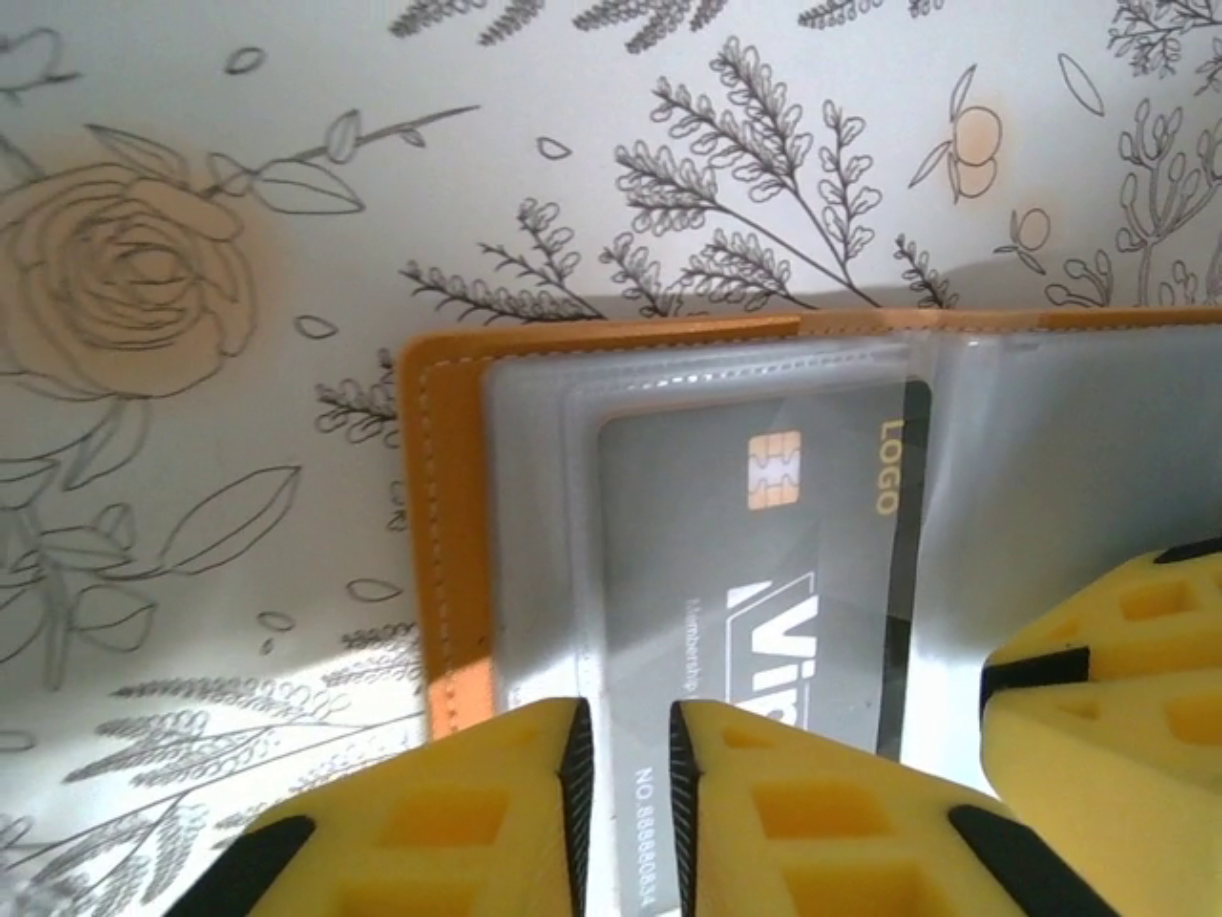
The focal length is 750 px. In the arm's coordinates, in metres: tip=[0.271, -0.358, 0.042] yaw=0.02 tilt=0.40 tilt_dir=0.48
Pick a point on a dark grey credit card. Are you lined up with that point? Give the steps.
Dark grey credit card: at (764, 554)
Going straight down, the gripper lands at: (590, 668)
Gap right in the picture ≈ 0.028 m
Gap up in the picture ≈ 0.013 m
Picture right, in the arm's axes = (cos(yaw), sin(yaw)) = (cos(0.02), sin(0.02)) = (1.000, 0.020)
Picture up, in the arm's axes = (-sin(yaw), cos(yaw)) = (-0.020, 1.000)
Move = gap right · picture right + gap up · picture up = 0.028 · (1.000, 0.020) + 0.013 · (-0.020, 1.000) = (0.028, 0.014) m
New position = tip + move = (0.271, -0.358) + (0.028, 0.014) = (0.299, -0.344) m
Distance to move = √(0.028² + 0.014²) = 0.031 m
Lined up (within 0.02 m)? 0.031 ≥ 0.02, so no
